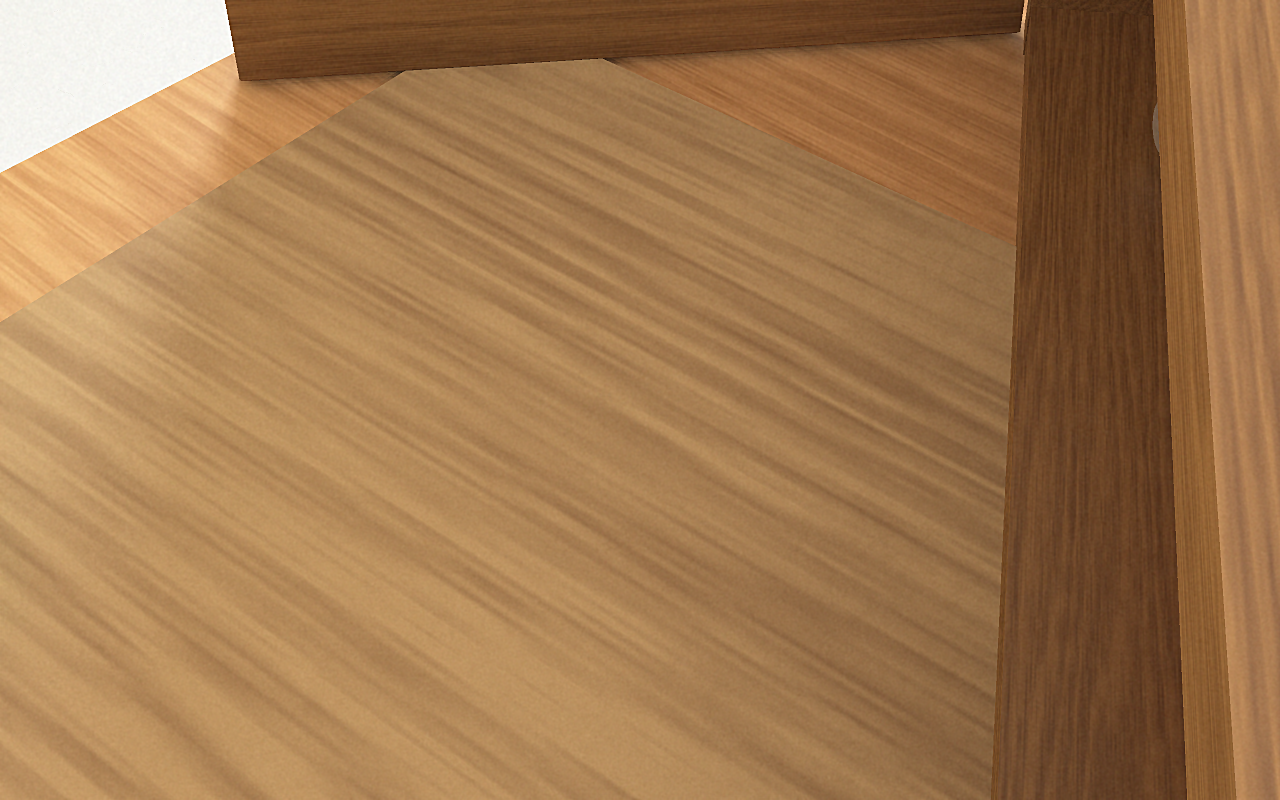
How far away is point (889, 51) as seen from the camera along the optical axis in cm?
59.6

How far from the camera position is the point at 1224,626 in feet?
0.50

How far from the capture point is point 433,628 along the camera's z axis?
42.6 centimetres

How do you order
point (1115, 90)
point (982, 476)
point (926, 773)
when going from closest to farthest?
point (926, 773), point (982, 476), point (1115, 90)

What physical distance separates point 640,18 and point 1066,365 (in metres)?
0.19

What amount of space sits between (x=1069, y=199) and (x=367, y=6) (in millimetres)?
215

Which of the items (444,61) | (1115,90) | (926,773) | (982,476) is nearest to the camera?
(926,773)

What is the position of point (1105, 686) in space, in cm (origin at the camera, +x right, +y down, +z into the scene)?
(9.6, 5.9, 39.3)

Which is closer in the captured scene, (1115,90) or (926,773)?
(926,773)

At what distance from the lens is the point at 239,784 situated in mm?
396

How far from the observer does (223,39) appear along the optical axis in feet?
5.79

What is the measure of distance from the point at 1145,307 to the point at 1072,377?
3.4 centimetres

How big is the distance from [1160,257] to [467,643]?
0.21 metres

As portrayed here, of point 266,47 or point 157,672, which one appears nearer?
point 157,672

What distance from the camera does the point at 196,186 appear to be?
0.55 metres

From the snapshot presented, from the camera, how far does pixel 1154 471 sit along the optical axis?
43.7cm

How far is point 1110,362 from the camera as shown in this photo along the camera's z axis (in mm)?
465

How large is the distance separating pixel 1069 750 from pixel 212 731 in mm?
178

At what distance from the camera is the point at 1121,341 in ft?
1.54

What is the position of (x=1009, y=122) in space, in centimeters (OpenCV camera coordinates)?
(11.0, -8.2, 56.8)

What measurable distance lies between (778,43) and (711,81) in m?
0.03

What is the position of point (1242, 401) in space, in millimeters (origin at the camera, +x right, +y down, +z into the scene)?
(54, 0, 170)

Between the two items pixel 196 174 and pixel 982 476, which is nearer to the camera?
pixel 982 476
